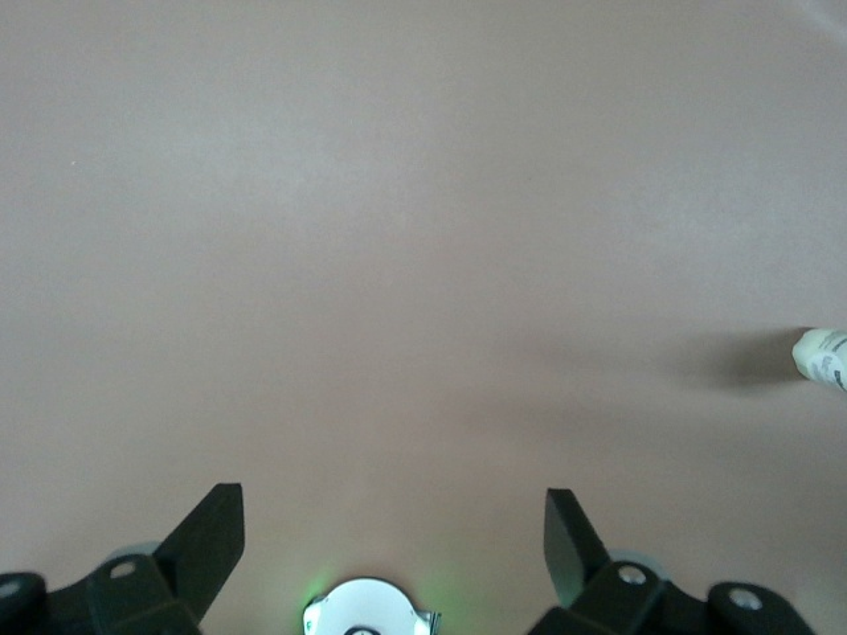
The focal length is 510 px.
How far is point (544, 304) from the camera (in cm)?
69.5
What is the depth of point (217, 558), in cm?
13.2
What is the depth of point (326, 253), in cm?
68.8
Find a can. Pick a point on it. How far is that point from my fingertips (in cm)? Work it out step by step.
Where the fingertips would meet: at (395, 517), depth ≈ 16.4 cm
Can: at (823, 357), depth ≈ 63.5 cm
Forward = object depth - fingertip depth = 63.5 - 16.4 = 47.1 cm
Right of the fingertips ≈ 50.5 cm
Down from the fingertips ≈ -1.9 cm
Total distance = √(forward² + right² + down²) = √(47.1² + 50.5² + (-1.9)²) = 69.1 cm
